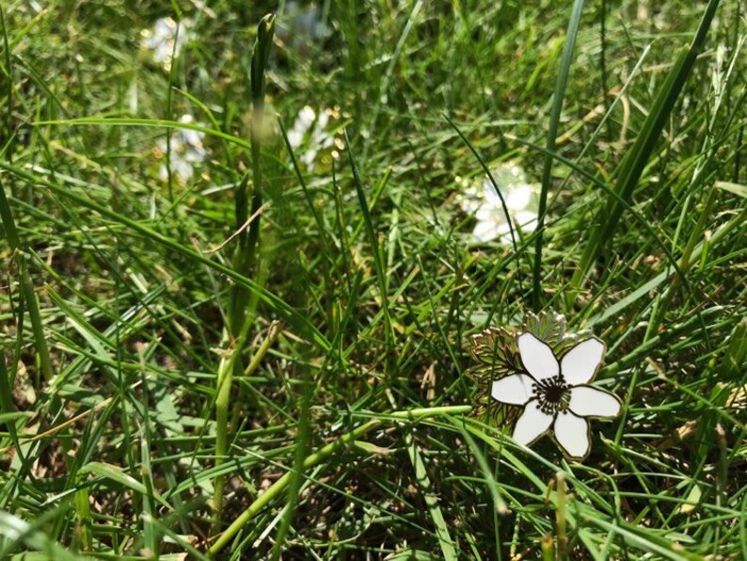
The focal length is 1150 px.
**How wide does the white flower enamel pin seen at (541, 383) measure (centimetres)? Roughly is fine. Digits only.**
3

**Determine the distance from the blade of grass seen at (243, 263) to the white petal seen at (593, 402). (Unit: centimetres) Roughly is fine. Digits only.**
8

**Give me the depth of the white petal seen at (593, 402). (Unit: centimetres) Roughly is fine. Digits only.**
23

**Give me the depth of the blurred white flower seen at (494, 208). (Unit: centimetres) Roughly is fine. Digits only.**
29

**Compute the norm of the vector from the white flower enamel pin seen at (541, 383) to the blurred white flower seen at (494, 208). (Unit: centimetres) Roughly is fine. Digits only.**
7

